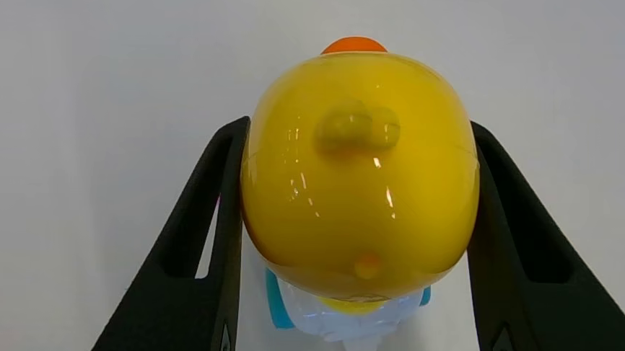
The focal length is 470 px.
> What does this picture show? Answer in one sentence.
It shows a glossy yellow rounded object between the black fingers of a gripper, against a pale grey background.
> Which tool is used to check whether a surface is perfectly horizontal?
A spirit level
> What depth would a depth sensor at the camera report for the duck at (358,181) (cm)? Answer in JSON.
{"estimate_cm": 9.3}
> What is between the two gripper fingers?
A shiny, rounded yellow object
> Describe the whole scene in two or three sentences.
Two black gripper fingers reach in from the lower left and lower right, on either side of a shiny, rounded yellow object with an orange part at its top edge. Below it are clear or whitish, teal and yellow parts. The background is a plain pale grey surface.
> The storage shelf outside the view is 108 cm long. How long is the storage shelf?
108 cm
